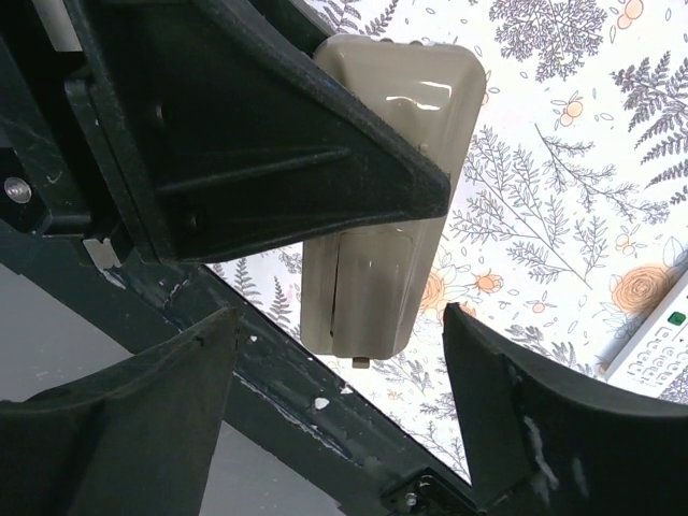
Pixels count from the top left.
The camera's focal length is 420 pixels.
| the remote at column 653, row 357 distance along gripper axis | 7.1 cm |
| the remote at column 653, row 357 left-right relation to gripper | Right |
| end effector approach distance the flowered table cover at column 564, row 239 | 13.1 cm |
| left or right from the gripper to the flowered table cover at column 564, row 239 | Right |
